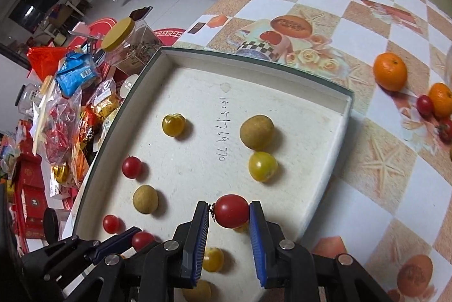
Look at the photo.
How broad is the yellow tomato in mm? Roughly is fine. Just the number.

22

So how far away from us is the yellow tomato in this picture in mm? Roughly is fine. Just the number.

142

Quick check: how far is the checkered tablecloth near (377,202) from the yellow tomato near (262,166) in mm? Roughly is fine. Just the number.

104

